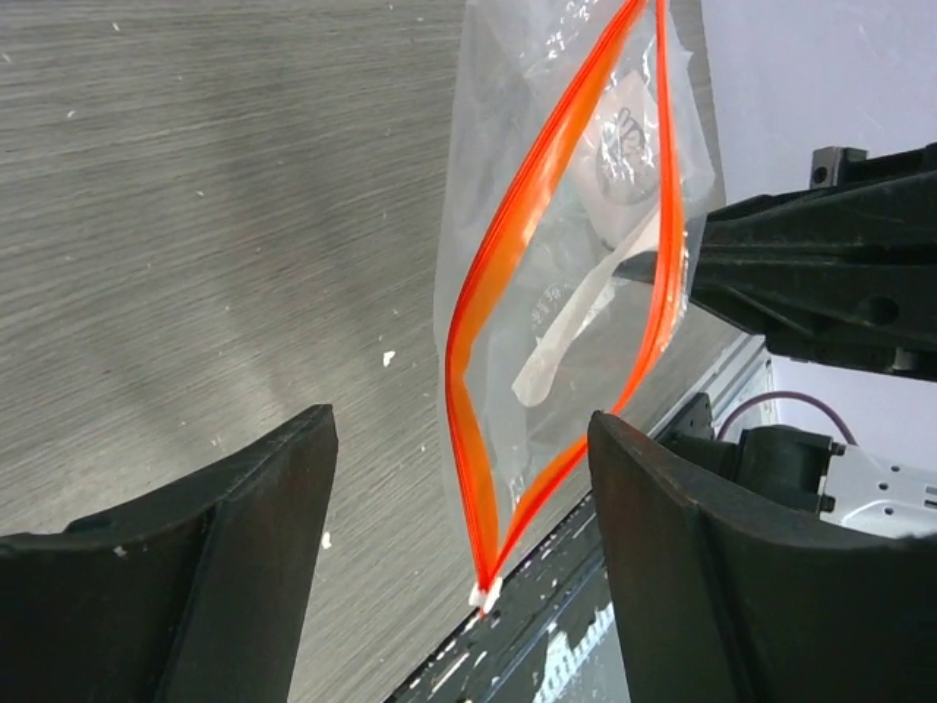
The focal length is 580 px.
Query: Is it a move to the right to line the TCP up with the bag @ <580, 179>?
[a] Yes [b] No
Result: a
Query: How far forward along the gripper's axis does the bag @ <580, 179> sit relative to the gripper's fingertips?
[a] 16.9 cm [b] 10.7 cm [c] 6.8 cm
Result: c
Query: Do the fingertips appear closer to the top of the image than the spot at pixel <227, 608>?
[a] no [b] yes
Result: b
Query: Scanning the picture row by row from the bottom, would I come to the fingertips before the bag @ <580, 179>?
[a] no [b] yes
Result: b
